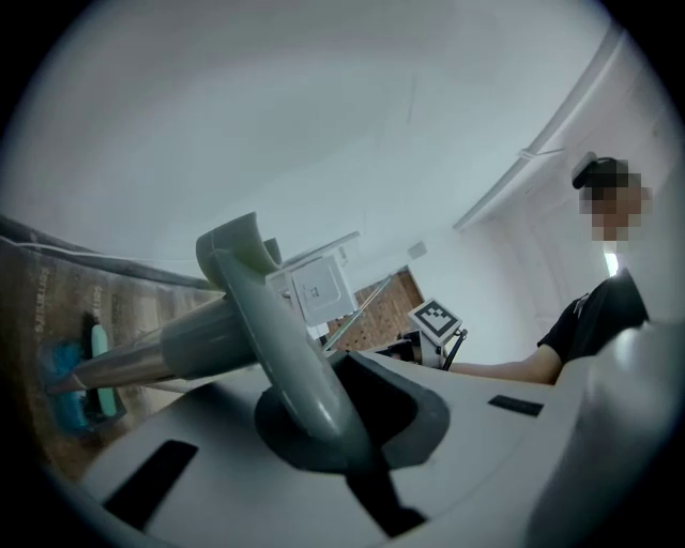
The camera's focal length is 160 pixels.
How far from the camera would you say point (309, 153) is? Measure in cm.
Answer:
~34.1cm.
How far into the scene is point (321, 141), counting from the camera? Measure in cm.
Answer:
~32.2cm.
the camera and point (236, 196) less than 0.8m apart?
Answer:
Yes.
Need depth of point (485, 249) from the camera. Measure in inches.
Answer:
~72.7in.
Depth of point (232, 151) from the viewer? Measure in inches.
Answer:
~9.8in.
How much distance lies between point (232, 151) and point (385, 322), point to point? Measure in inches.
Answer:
~83.6in.
